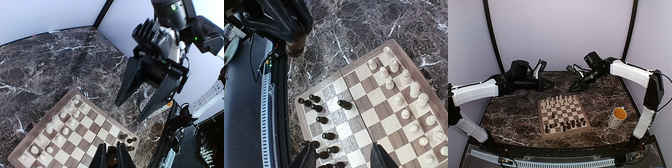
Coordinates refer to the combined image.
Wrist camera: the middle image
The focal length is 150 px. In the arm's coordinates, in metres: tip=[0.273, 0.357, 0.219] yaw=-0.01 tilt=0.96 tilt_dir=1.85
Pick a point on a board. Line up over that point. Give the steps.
Board: pixel (375, 117)
Spot straight below the gripper: (384, 145)
Gap right in the image ≈ -0.010 m
Gap up in the image ≈ 0.055 m
Image right, in the arm's axes = (cos(yaw), sin(yaw)) = (cos(-0.01), sin(-0.01)) = (1.000, -0.010)
Image up, in the arm's axes = (-sin(yaw), cos(yaw)) = (0.010, 1.000)
Move = gap right * image right + gap up * image up = -0.010 * (1.000, -0.010) + 0.055 * (0.010, 1.000) = (-0.009, 0.055) m
Goal = tip + move = (0.273, 0.357) + (-0.009, 0.055) = (0.264, 0.412) m
Length of the move = sqrt((-0.009)^2 + 0.055^2) = 0.056 m
Already lined up (within 0.02 m)? 0.056 >= 0.02, so no
